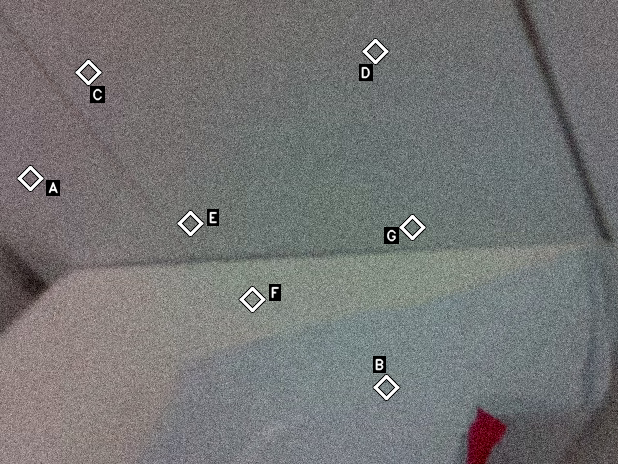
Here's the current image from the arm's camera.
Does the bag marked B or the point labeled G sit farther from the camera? Out of the bag marked B and the point labeled G, the one further from the camera is the point labeled G.
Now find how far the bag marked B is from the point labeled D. The direct distance between the point labeled D and the bag marked B works out to 213 millimetres.
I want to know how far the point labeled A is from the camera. The depth of the point labeled A is 692 millimetres.
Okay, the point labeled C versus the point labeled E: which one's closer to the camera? Checking the point labeled C against the point labeled E, the one with less depth is the point labeled C.
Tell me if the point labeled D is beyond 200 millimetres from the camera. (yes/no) Yes.
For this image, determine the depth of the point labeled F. The distance from the camera to the point labeled F is 514 millimetres.
